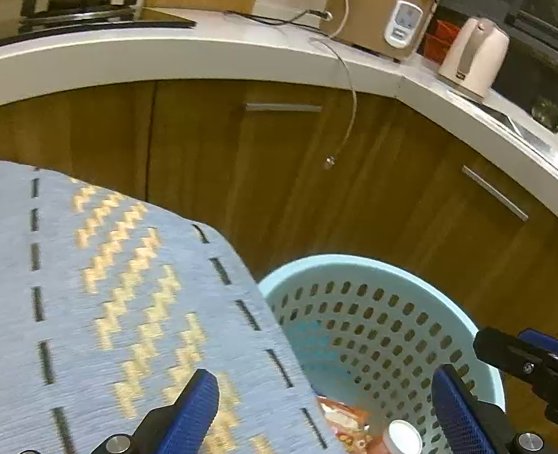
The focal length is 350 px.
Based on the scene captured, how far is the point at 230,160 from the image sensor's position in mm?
525

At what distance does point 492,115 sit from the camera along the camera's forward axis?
0.74 metres

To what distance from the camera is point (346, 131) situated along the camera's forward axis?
24.80 inches

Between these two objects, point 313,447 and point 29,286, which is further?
point 29,286

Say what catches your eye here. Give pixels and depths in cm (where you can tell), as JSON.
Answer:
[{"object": "white lid", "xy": [397, 447], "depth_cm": 30.9}, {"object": "pale blue perforated basket", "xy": [474, 339]}]

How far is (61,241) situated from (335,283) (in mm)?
284

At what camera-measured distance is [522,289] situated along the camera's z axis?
0.49 m

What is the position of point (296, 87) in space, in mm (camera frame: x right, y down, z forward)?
(21, -212, 496)

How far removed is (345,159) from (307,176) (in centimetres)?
9.2

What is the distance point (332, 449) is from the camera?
0.530ft

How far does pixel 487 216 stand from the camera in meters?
0.53

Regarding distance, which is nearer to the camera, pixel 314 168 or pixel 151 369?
pixel 151 369

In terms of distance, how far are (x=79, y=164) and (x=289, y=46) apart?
31.0 cm

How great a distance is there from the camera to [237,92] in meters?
0.45

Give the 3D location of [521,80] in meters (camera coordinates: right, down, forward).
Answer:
(0.765, -0.531, 0.879)

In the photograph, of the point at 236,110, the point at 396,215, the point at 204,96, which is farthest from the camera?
the point at 396,215

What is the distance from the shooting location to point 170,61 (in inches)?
13.83

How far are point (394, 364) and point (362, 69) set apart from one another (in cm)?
45.8
